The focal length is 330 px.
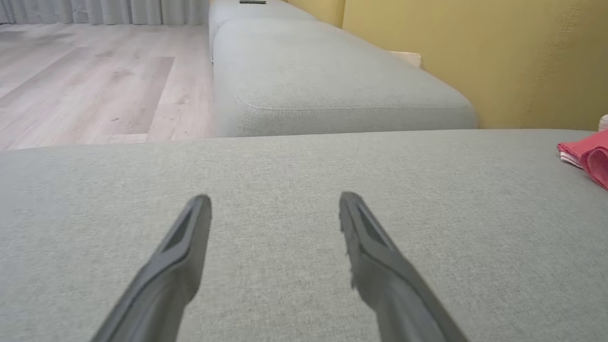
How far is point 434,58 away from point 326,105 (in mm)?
484

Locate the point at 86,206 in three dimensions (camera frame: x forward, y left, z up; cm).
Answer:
(27.6, 19.4, -3.1)

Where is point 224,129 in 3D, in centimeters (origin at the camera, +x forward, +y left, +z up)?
(70.7, 17.4, 9.0)

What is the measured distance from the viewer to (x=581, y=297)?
243 millimetres

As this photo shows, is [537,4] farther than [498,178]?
Yes

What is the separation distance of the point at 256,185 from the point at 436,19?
34.44 inches

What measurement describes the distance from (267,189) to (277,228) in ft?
0.19

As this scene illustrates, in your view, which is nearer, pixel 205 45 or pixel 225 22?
pixel 225 22

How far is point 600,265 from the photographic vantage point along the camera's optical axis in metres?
0.27

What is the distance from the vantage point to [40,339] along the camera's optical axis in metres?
0.17

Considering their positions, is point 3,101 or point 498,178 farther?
point 3,101

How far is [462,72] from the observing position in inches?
33.96

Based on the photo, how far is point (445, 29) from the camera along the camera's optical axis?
36.28 inches

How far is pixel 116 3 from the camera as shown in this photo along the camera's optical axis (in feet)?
10.24

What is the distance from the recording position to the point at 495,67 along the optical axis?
2.515ft

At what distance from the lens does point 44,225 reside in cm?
25.0

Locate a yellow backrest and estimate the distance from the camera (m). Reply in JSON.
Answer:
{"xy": [503, 26], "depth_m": 0.744}

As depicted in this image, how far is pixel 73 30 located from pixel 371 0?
2.87 m
